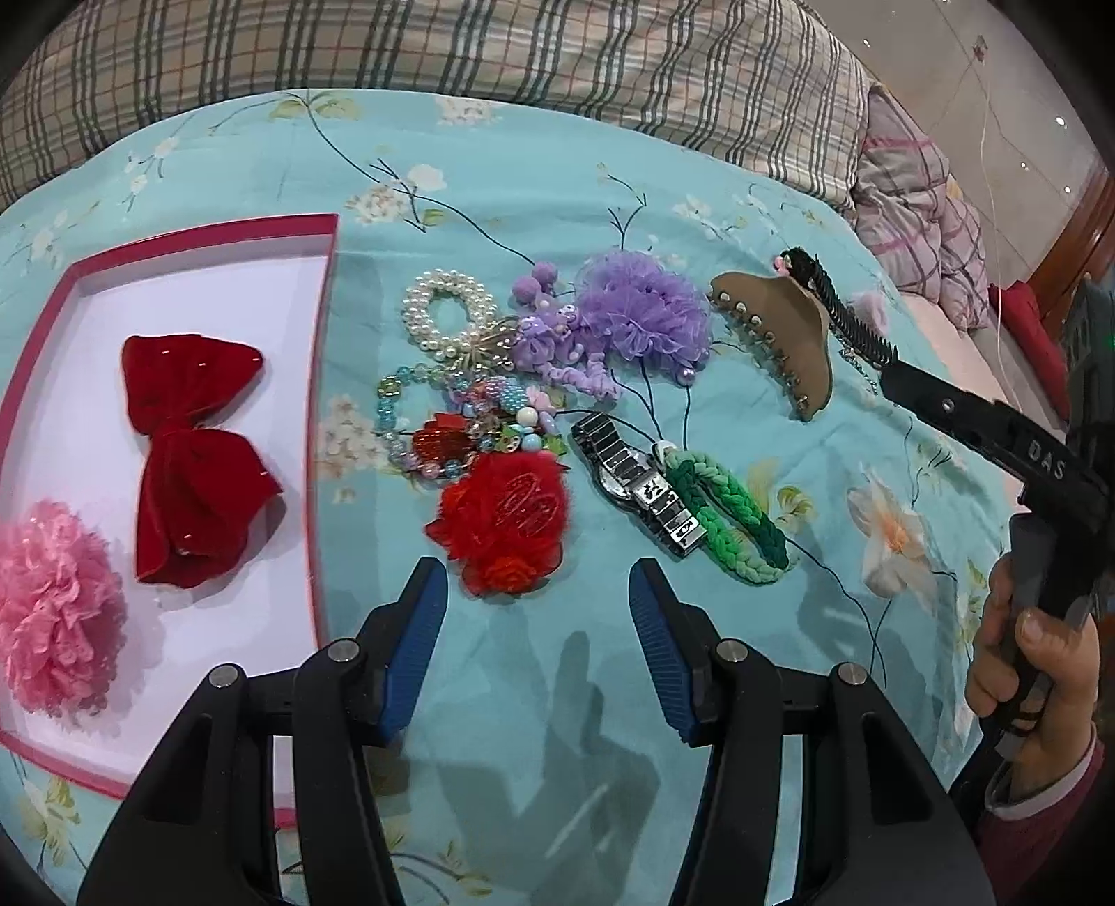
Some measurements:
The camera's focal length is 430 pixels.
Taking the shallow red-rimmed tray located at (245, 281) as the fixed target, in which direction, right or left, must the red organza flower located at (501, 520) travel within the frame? Left
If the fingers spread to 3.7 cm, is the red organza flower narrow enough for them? Nope
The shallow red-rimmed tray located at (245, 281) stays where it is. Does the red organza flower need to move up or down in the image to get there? Up
